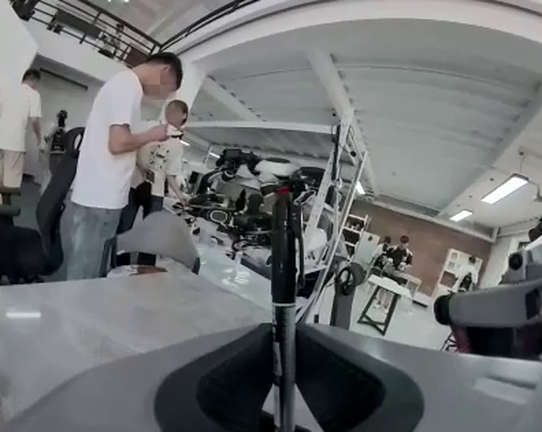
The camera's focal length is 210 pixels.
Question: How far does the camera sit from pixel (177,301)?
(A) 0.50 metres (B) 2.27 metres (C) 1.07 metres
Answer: (A) 0.50 metres

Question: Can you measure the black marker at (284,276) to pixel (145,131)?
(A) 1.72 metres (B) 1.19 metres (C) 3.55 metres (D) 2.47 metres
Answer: (B) 1.19 metres

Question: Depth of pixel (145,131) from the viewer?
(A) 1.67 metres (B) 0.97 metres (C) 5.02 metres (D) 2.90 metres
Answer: (B) 0.97 metres

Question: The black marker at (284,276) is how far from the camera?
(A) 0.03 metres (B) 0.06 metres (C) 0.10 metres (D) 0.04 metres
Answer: (C) 0.10 metres

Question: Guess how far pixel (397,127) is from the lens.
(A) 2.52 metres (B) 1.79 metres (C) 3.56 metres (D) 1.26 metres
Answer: (A) 2.52 metres

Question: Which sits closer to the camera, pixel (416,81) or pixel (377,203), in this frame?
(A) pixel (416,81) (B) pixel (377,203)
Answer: (A) pixel (416,81)

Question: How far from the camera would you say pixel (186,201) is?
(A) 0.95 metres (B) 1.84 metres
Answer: (B) 1.84 metres

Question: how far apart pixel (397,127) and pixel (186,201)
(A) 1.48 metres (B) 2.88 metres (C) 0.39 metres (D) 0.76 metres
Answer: (B) 2.88 metres

